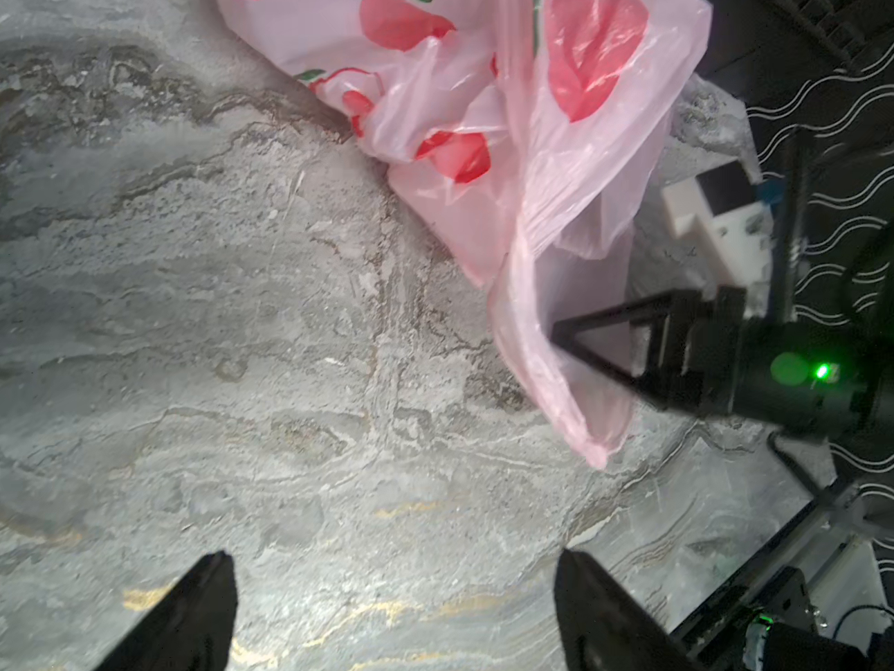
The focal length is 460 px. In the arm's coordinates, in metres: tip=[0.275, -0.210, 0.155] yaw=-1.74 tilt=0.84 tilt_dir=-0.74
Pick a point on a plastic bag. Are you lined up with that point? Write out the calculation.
Plastic bag: at (503, 50)
Spot straight below the gripper: (239, 495)
Offset right in the image ≈ 0.074 m
Offset up in the image ≈ 0.176 m
Image right, in the arm's axes = (cos(yaw), sin(yaw)) = (cos(-1.74), sin(-1.74)) = (-0.168, -0.986)
Image up, in the arm's axes = (-sin(yaw), cos(yaw)) = (0.986, -0.168)
Move = offset right × image right + offset up × image up = 0.074 × (-0.168, -0.986) + 0.176 × (0.986, -0.168) = (0.161, -0.103) m
Goal = tip + move = (0.275, -0.210) + (0.161, -0.103) = (0.436, -0.313) m
Length of the move = √(0.161² + (-0.103)²) = 0.191 m
Lined up (within 0.02 m)? 0.191 ≥ 0.02, so no
